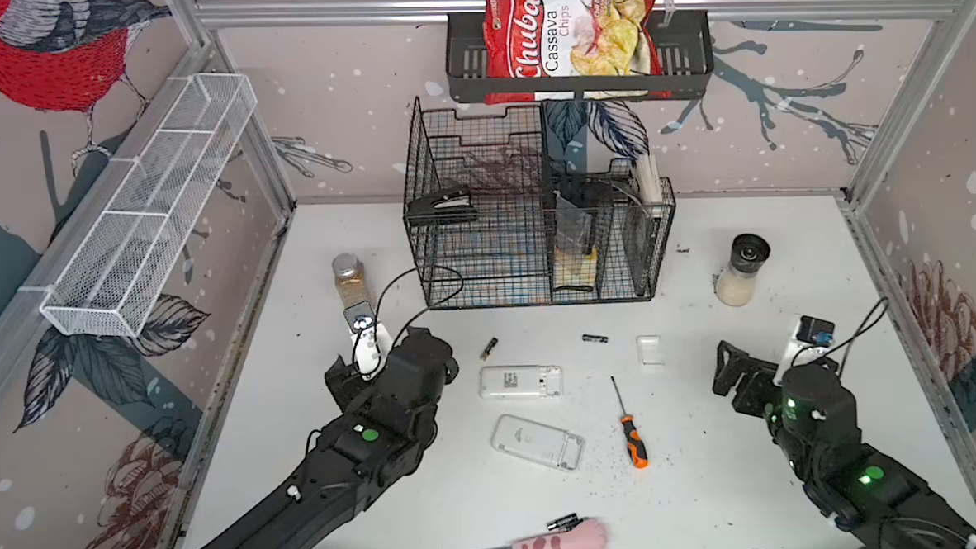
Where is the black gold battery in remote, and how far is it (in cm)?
(566, 522), 82.4 cm
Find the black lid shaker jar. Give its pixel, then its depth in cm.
(748, 253), 99.2 cm
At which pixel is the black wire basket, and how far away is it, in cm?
(481, 216), 89.0 cm
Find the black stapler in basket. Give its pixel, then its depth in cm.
(443, 207), 90.2 cm
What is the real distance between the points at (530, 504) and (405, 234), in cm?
43.0
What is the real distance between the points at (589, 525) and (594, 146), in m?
0.694
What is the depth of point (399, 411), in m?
0.625
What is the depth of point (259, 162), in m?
1.173
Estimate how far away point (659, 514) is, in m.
0.842
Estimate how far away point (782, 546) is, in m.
0.812
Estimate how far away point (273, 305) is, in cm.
107.8
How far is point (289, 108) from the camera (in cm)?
111.1
